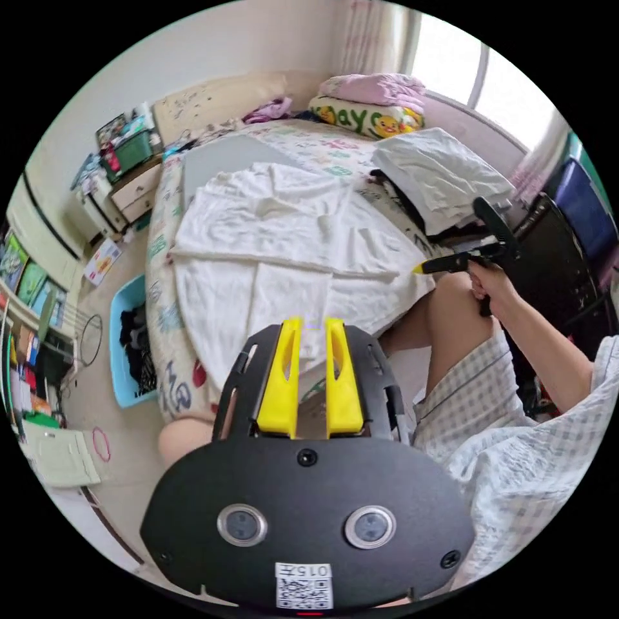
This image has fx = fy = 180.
Is the surface at (x=233, y=324) or the surface at (x=277, y=169) the nearer one?
Answer:
the surface at (x=233, y=324)
Camera-to-surface at (x=183, y=443) range?
Answer:
about 221 mm
Of the surface at (x=424, y=411) and the surface at (x=249, y=456), which one is farther from the camera?
Answer:
the surface at (x=424, y=411)
